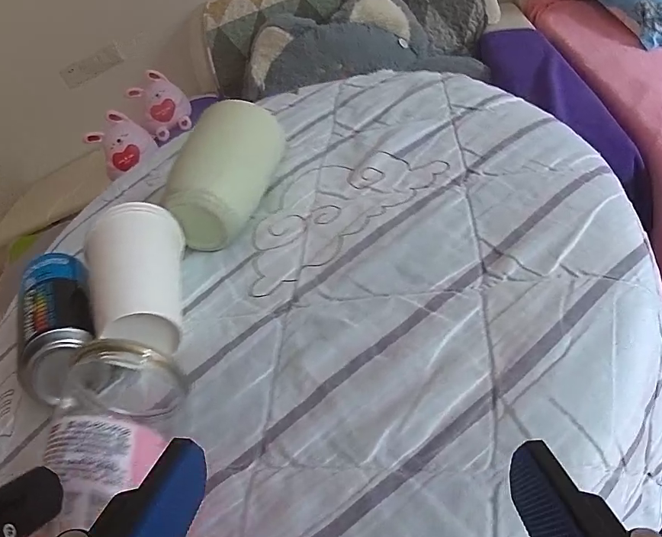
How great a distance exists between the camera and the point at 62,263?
307 mm

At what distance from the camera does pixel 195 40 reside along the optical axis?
1060 mm

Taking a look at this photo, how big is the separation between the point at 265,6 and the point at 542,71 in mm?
661

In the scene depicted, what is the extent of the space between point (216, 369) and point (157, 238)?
0.095 meters

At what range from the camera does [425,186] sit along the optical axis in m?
0.304

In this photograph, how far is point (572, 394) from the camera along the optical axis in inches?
6.76

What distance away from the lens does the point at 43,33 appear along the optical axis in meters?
1.193

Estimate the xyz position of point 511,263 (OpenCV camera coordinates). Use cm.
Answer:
(9.3, -0.4, 23.2)

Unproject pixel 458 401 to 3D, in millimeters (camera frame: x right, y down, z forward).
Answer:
(53, 55, 186)

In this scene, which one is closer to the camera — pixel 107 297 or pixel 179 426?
pixel 179 426

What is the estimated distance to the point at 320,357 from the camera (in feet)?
0.751

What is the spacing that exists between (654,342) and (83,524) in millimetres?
263

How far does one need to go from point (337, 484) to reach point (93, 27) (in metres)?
1.512

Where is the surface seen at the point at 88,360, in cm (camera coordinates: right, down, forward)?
(-12.0, 4.2, 20.7)

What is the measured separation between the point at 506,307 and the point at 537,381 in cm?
4.4

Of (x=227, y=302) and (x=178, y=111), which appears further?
(x=178, y=111)

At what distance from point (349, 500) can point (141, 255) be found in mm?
187

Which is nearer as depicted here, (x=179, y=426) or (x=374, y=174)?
(x=179, y=426)

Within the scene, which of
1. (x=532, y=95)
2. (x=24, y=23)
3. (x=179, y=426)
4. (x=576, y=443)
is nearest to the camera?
(x=576, y=443)

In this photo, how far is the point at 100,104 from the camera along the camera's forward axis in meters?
1.384

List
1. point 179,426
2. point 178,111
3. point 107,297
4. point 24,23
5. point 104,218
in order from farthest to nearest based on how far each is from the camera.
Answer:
1. point 24,23
2. point 178,111
3. point 104,218
4. point 107,297
5. point 179,426

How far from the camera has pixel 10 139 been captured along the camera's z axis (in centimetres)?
148.5

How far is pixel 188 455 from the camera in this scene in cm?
10.2
